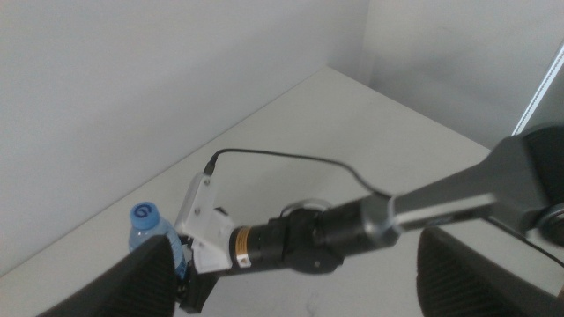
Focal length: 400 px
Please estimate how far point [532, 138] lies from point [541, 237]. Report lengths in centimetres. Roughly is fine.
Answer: That's roughly 8cm.
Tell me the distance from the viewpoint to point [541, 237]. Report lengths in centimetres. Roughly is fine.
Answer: 30cm or so.
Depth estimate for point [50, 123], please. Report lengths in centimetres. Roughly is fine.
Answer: Around 53cm.
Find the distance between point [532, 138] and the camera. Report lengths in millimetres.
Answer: 332mm or so.
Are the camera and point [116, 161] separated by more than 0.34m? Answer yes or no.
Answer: Yes.
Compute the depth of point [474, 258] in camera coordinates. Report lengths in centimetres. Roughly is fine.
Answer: I'd estimate 9cm.
